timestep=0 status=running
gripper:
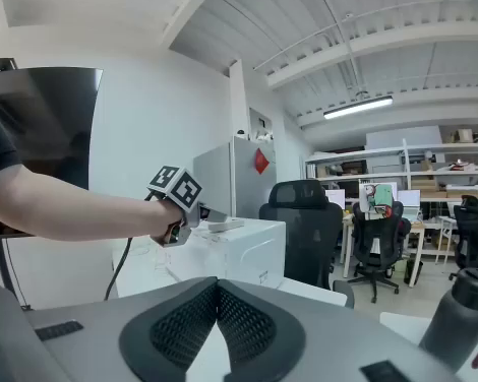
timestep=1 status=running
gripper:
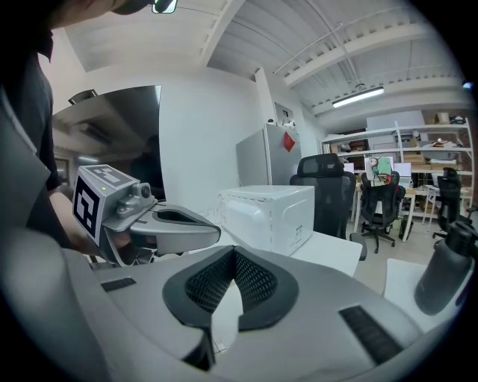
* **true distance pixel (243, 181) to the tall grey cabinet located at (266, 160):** 46.3cm
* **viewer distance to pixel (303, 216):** 41.3cm
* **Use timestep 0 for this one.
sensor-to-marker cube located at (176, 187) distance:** 26.6cm
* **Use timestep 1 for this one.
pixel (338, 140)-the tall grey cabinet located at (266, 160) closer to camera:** The tall grey cabinet located at (266, 160)
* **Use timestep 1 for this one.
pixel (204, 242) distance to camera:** 13.8cm
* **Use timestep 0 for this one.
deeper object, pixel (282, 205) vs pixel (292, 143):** Pixel (292, 143)
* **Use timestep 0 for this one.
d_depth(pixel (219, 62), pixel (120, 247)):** 85.5cm
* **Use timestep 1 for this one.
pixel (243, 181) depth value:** 132.7cm
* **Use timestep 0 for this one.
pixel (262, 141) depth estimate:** 182.4cm
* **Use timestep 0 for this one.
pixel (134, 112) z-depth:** 104.0cm
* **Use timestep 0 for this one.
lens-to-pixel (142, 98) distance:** 108.8cm
